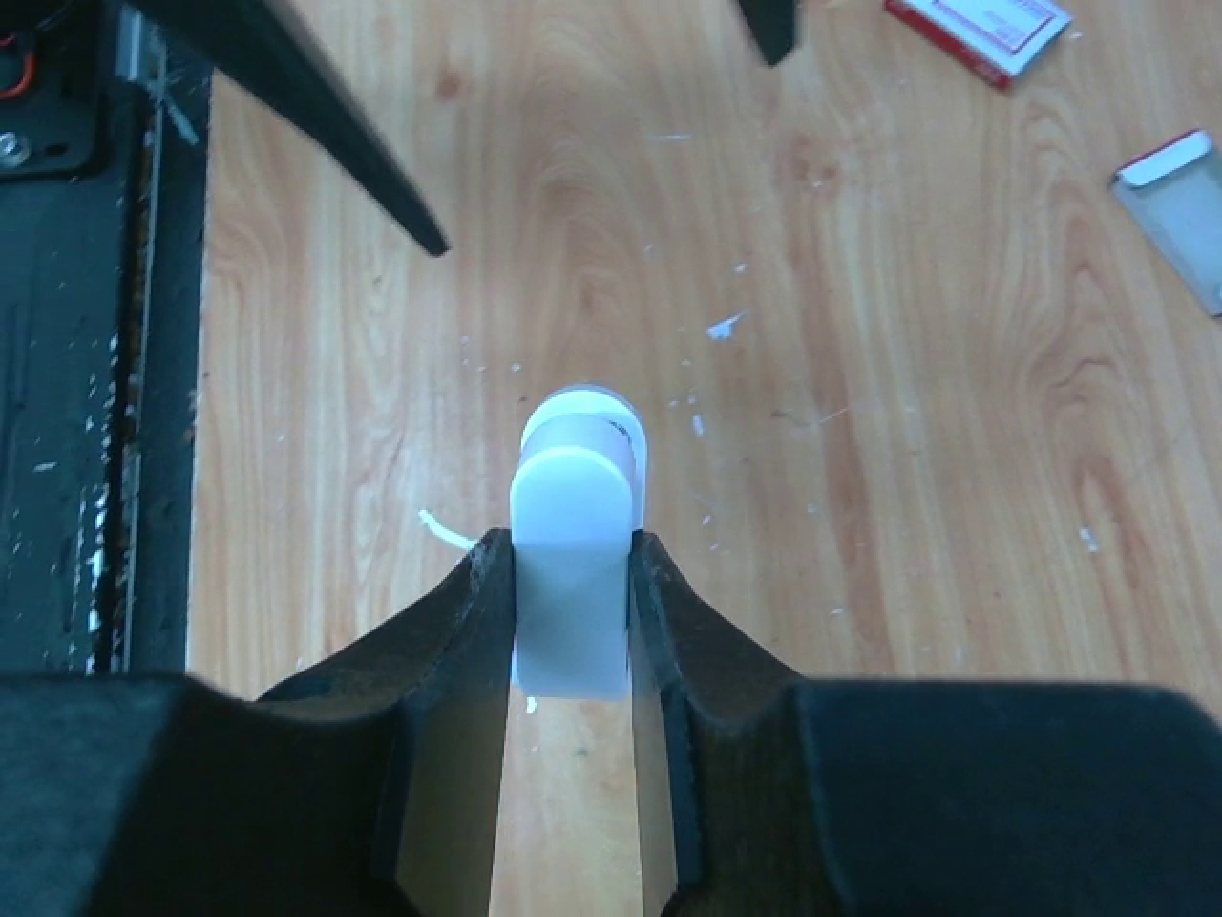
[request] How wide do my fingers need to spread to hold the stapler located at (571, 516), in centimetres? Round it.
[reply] 2 cm.
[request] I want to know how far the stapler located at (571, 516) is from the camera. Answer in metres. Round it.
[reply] 0.13 m.
